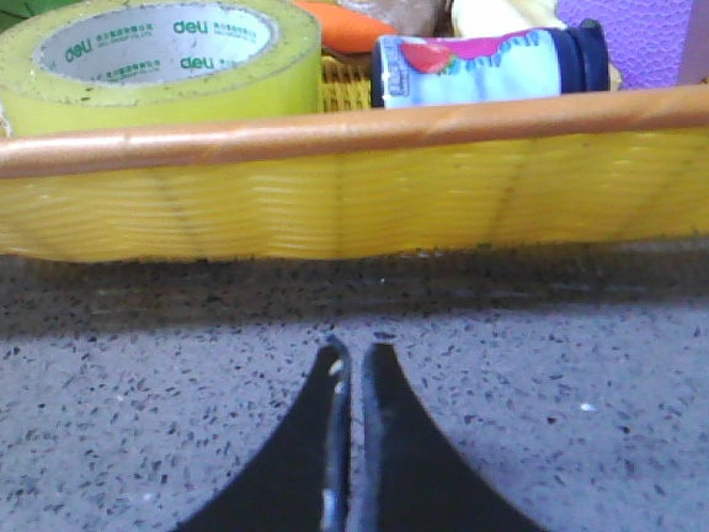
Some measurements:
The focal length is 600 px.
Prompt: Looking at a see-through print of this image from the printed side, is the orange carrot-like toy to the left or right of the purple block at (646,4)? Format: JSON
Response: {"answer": "left"}

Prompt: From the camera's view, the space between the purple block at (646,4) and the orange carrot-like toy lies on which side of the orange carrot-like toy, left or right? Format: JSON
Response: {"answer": "right"}

